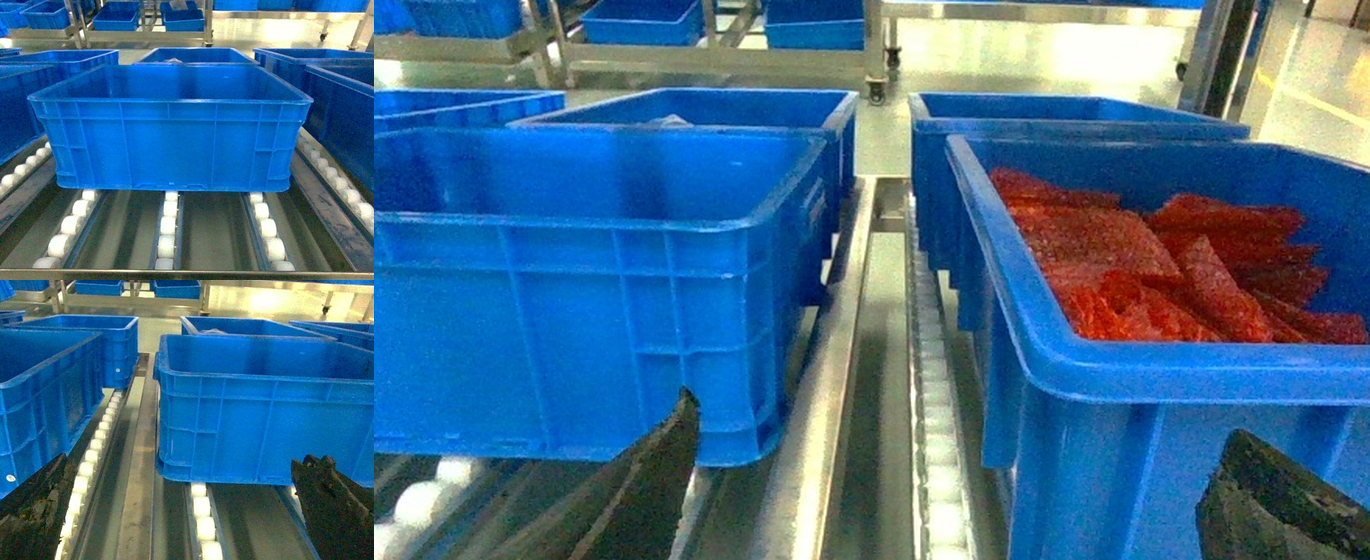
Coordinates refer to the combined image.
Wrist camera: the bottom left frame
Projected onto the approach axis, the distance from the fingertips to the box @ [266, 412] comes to 210 mm.
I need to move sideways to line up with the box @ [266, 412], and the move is 120 mm to the right.
